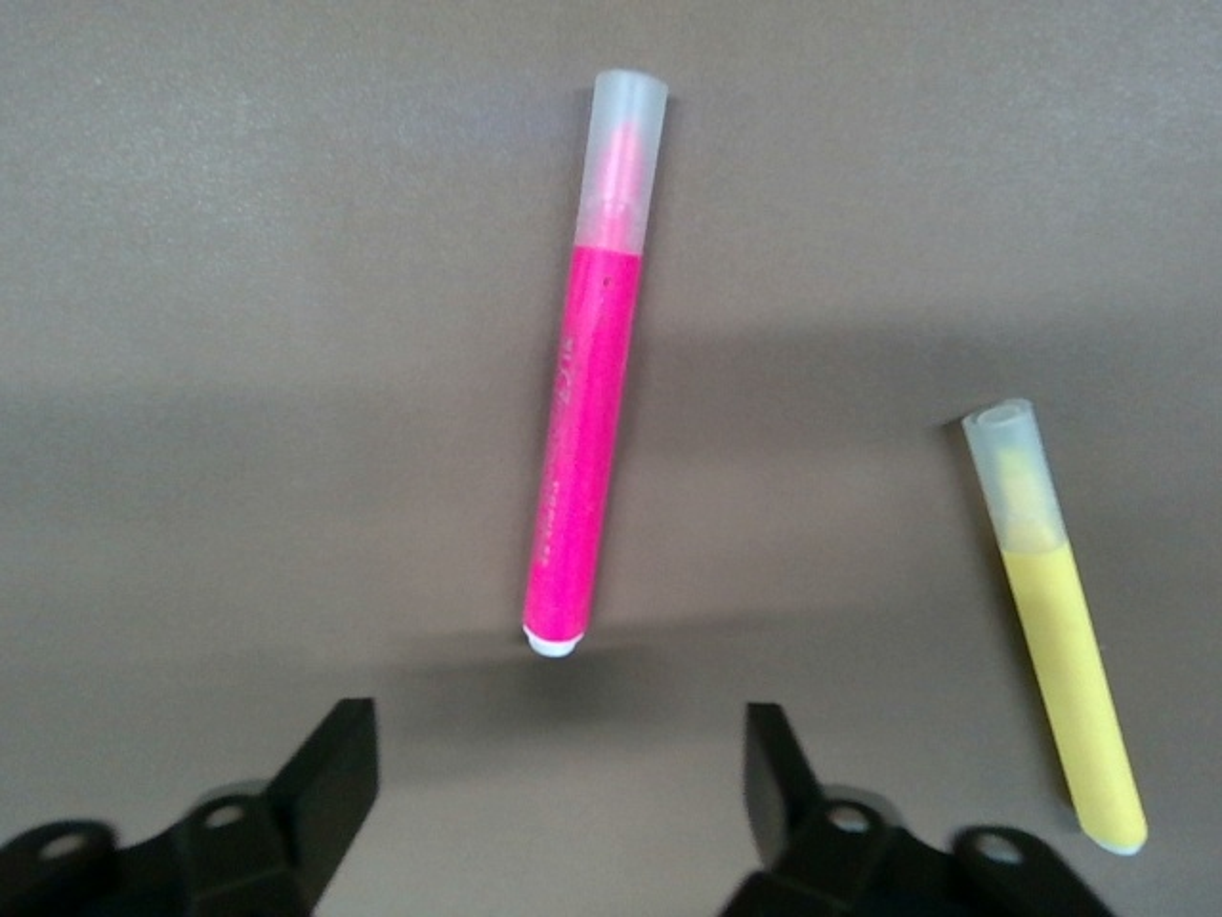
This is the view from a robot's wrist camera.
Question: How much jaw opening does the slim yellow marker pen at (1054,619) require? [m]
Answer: 0.015 m or so.

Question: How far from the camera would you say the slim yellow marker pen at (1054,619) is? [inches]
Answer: Roughly 7.2 in.

